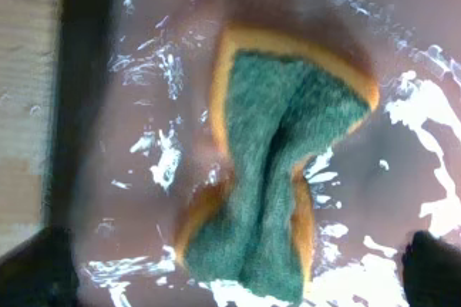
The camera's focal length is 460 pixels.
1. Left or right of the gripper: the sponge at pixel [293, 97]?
right
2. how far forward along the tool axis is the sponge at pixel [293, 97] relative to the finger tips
5.6 cm
